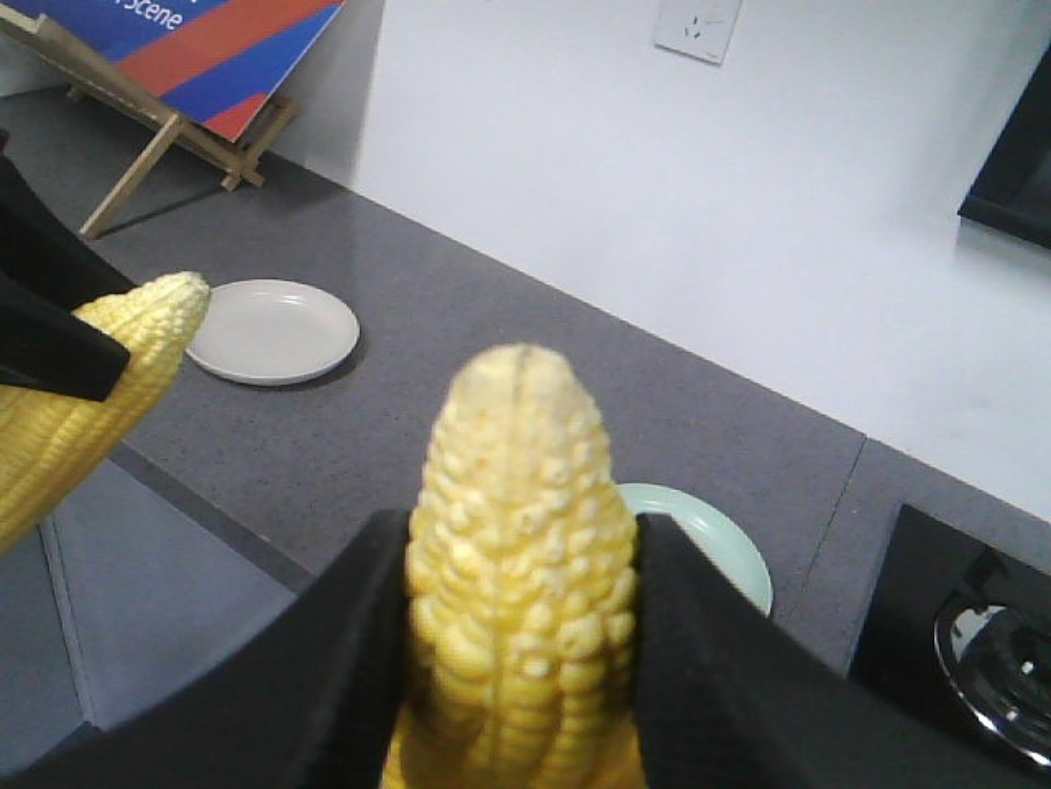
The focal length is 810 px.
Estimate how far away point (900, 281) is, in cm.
92.4
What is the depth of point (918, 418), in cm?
97.8
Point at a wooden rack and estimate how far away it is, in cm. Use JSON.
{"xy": [89, 73], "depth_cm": 100.6}
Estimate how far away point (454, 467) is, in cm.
10.8
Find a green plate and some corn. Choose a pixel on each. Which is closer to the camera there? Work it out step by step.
Green plate: at (713, 533), depth ≈ 81.1 cm
Corn: at (519, 576), depth ≈ 10.3 cm
Comparison: 10.3 < 81.1
Answer: corn
